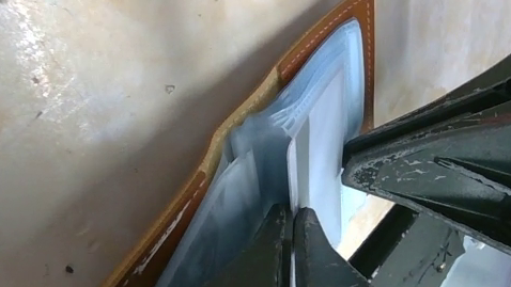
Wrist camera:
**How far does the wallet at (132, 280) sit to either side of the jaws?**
0.041 meters left.

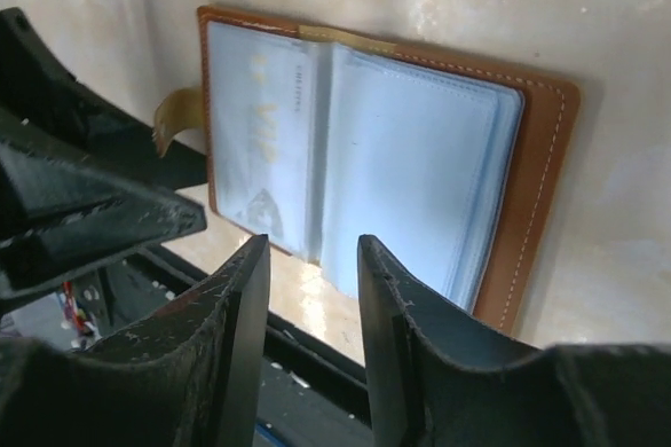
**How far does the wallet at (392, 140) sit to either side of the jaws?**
0.026 meters right.

